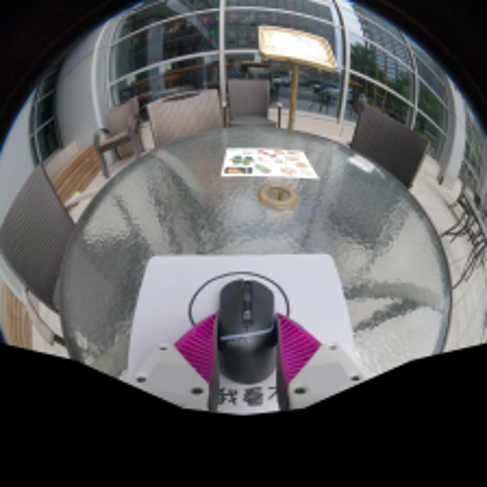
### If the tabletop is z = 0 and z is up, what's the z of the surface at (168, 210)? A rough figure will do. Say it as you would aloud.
zero millimetres

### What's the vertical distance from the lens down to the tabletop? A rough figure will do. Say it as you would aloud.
two hundred sixteen millimetres

